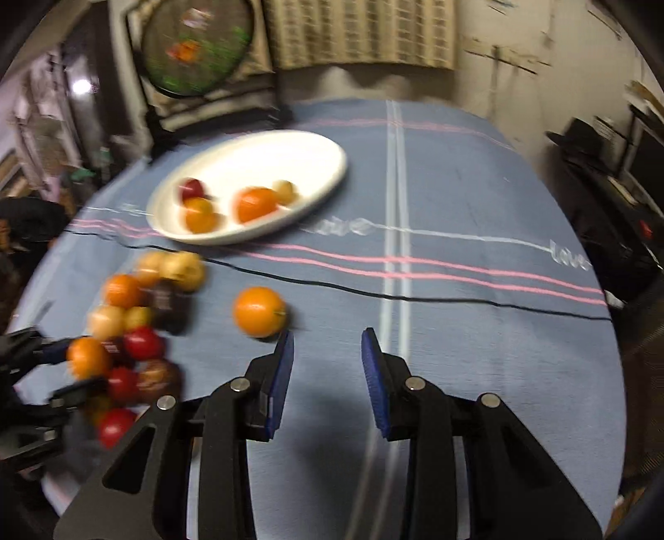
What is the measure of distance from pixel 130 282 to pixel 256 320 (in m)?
0.147

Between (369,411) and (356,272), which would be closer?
(369,411)

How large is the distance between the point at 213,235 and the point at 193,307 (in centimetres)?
6.6

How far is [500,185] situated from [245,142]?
0.383m

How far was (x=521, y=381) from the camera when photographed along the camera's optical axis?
12.2 cm

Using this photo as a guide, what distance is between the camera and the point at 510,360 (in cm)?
13.3

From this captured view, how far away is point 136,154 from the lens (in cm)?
89.7

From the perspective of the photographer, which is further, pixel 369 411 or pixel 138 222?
pixel 138 222

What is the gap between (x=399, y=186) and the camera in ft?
0.875

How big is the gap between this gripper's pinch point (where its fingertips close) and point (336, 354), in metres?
0.035

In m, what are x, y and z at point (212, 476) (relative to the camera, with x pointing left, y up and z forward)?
(0.027, -0.047, 0.040)

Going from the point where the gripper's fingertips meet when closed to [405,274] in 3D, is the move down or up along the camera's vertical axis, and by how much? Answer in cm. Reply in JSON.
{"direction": "up", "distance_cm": 3.4}

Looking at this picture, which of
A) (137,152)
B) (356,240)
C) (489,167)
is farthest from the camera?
(137,152)

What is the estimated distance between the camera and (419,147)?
322mm

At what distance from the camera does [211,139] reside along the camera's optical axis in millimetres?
490

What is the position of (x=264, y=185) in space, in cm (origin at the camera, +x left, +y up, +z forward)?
(8.1, 11.0, 30.6)

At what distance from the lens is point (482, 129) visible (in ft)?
1.213

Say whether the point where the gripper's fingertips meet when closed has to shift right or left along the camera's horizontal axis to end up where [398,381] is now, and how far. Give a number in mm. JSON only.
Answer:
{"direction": "right", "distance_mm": 24}

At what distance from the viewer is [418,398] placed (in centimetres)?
7.1

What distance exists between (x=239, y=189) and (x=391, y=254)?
0.713 feet

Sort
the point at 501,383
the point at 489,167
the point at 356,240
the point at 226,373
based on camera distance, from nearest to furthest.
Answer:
the point at 501,383 → the point at 226,373 → the point at 356,240 → the point at 489,167

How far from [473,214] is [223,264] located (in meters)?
0.252

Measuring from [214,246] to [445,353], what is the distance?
0.760 ft

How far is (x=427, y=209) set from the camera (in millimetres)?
236

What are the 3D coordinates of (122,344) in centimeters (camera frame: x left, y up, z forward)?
(17.1, -6.0, 15.4)

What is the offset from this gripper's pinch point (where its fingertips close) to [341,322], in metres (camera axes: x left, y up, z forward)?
(-0.008, 0.002, 0.045)

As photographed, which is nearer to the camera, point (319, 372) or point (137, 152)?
point (319, 372)
